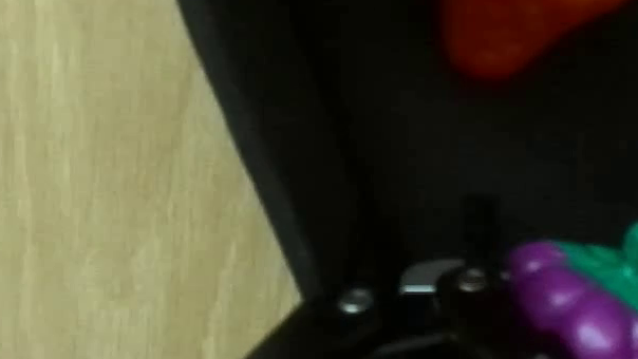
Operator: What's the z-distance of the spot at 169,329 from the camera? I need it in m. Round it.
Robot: Approximately 0.21 metres.
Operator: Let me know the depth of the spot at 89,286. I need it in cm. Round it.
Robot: Roughly 21 centimetres from the viewpoint.
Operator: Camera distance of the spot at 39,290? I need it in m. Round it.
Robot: Maybe 0.21 metres.
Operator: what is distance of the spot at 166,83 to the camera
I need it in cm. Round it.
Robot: The camera is 19 centimetres from the spot at 166,83.
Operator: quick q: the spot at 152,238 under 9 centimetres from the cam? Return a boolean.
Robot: False
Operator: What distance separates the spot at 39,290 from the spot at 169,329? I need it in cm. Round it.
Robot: Just about 3 centimetres.
